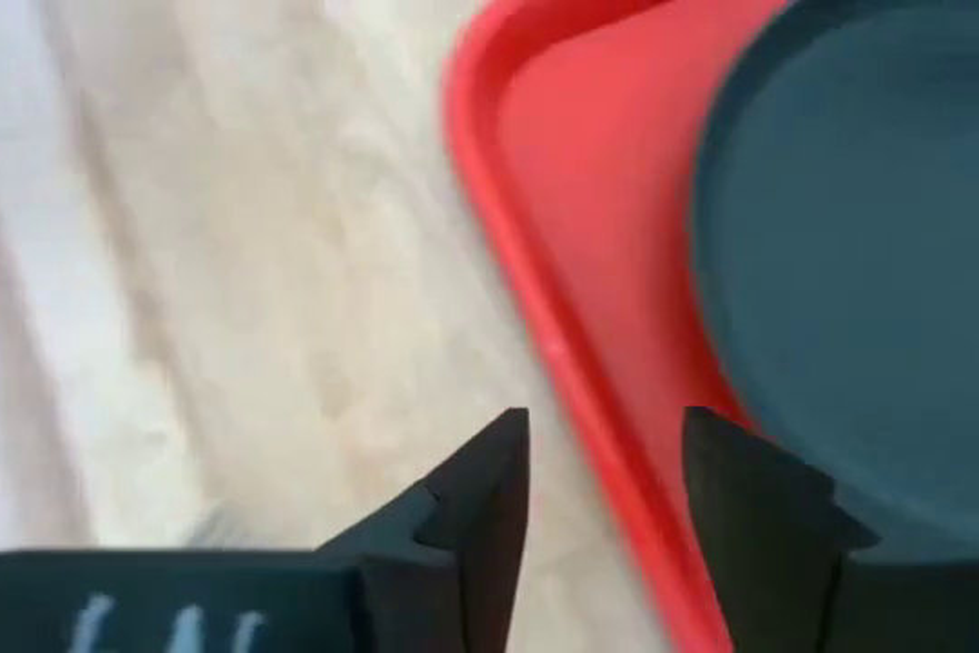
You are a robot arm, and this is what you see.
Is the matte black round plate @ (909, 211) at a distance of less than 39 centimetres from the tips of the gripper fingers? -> Yep.
